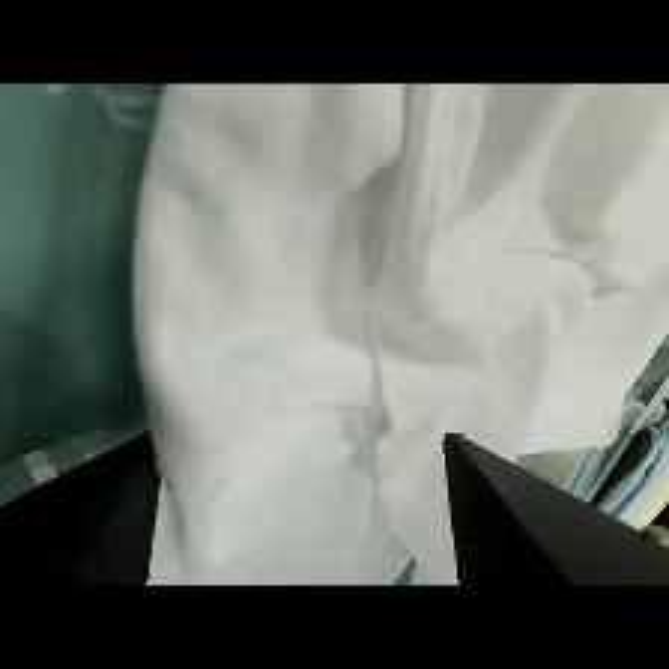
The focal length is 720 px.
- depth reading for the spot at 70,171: 122 millimetres.
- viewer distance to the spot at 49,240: 126 millimetres.
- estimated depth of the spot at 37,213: 122 millimetres.
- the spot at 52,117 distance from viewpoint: 115 millimetres.
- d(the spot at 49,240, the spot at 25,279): 8 millimetres.
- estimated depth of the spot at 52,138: 117 millimetres.
